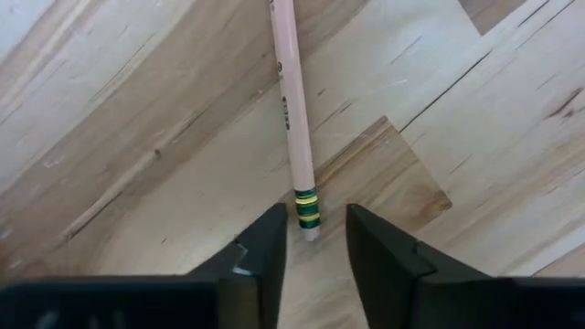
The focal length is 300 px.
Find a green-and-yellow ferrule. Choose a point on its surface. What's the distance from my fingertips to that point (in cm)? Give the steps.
Where the fingertips would meet: pixel (322, 219), depth ≈ 11.0 cm
Green-and-yellow ferrule: pixel (305, 196), depth ≈ 10.6 cm
Ahead = object depth - fingertip depth = 10.6 - 11.0 = -0.4 cm
Right of the fingertips ≈ -0.6 cm
Down from the fingertips ≈ -0.9 cm
Straight-line distance = sqrt(ahead^2 + right^2 + down^2) = sqrt((-0.4)^2 + (-0.6)^2 + (-0.9)^2) = 1.2 cm
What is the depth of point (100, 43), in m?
0.10
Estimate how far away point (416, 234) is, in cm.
11.1
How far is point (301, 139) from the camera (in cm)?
10.2
